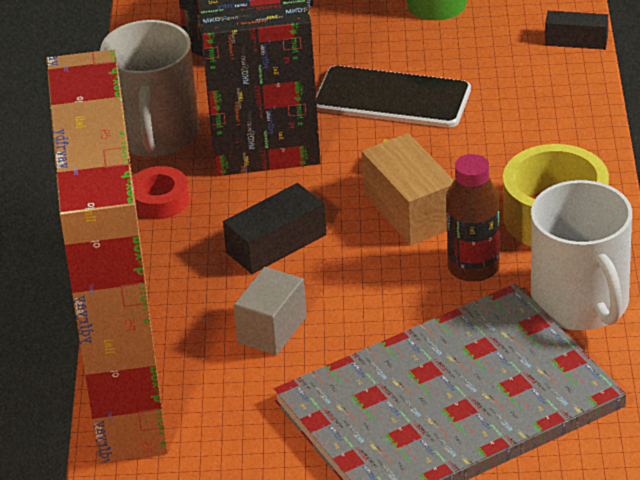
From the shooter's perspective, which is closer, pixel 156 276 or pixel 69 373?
pixel 156 276

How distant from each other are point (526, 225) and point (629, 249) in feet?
0.425

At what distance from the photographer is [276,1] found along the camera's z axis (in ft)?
7.506

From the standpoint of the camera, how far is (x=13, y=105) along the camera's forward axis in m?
3.782

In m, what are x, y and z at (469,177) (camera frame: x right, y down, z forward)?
(0.130, -0.055, 2.160)

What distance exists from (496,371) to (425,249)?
191mm

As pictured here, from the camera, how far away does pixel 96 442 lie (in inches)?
81.07

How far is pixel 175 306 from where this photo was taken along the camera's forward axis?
222.2 centimetres

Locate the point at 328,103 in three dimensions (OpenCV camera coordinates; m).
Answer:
(0.008, -0.134, 2.427)

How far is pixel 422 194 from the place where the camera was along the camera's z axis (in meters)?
2.242

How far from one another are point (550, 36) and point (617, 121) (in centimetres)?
14.0

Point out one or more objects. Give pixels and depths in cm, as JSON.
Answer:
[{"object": "box", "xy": [260, 84], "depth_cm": 229.8}, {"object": "mug", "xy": [155, 86], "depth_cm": 233.8}]

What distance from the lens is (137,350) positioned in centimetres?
200.0

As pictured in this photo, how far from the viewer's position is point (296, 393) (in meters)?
2.105

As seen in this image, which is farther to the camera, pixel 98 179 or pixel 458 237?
pixel 458 237

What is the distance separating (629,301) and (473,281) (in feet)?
0.463

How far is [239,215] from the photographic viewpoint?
225.6 centimetres

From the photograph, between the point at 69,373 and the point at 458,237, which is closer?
the point at 458,237
